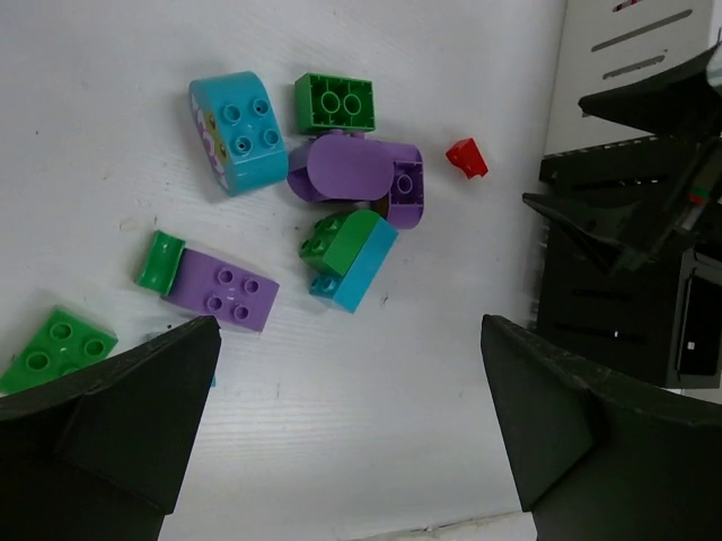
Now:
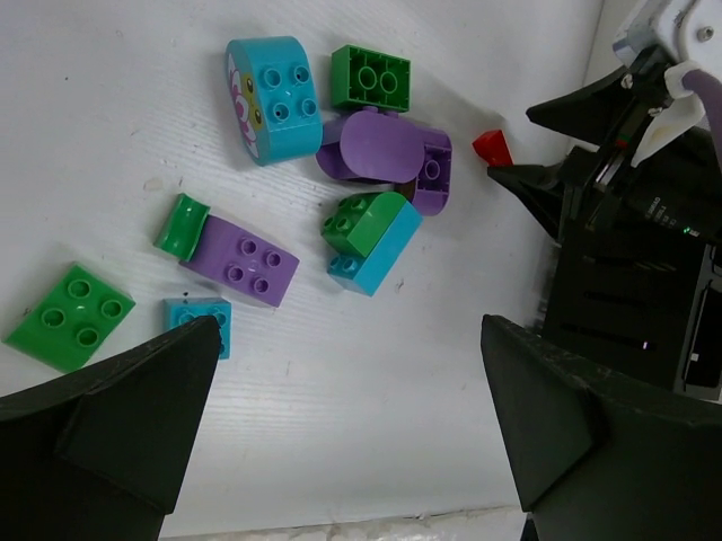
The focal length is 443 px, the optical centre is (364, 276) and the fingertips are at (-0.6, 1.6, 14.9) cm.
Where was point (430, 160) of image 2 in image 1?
[402, 175]
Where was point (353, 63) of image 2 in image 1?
[315, 90]
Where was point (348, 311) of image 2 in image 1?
[333, 329]
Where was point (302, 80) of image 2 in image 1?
[263, 112]
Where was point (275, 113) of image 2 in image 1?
[238, 146]
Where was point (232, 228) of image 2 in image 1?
[209, 259]
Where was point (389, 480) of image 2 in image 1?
[392, 494]
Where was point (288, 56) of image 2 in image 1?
[247, 91]
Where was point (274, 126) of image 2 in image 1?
[239, 159]
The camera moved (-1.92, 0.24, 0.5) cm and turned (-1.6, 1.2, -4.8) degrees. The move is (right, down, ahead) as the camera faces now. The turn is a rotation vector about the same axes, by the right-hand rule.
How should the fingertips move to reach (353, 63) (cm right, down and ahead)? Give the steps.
Same point in image 1: (315, 90)
Lens distortion: small
Corrected for the turn = (315, 90) rotated by (1.6, -1.2, 4.8) degrees = (321, 71)
Disparity in x = 321 - 353 = -32 px
Pixels from centre = 321 - 364 = -43 px
Depth = (focal length * move right - pixels from centre * move ahead) / disparity = (443 * (-1.92) - (-43) * 0.5) / (-32) = (-850.56 - (-21.5)) / (-32) = -829.06 / (-32) = 25.9 cm
Right of the camera ~ -0.6 cm
Down from the camera ~ -12.6 cm
Offset = (right, down, depth) - fingertips = (-0.6, -12.6, 25.9) - (-0.6, 1.6, 14.9) = (0.0, -14.2, 11.0) cm
Would closing now pinch that exact spot? no
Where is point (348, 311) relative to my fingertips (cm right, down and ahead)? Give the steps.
Same point in image 1: (333, 329)
Lens distortion: small
Corrected for the turn = (333, 329) rotated by (1.6, -1.2, 4.8) degrees = (320, 313)
Disparity in x = 320 - 348 = -28 px
Pixels from centre = 320 - 364 = -44 px
Depth = (focal length * move right - pixels from centre * move ahead) / disparity = (443 * (-1.92) - (-44) * 0.5) / (-28) = (-850.56 - (-22)) / (-28) = -828.56 / (-28) = 29.6 cm
Right of the camera = (x - centre x) * depth / focal length = (348 - 364) * 29.6 / 443 = -1.1 cm
Down from the camera = (y - centre y) * depth / focal length = (311 - 276) * 29.6 / 443 = 2.3 cm
Offset = (right, down, depth) - fingertips = (-1.1, 2.3, 29.6) - (-0.6, 1.6, 14.9) = (-0.5, 0.7, 14.7) cm
Would closing now pinch that exact spot? no
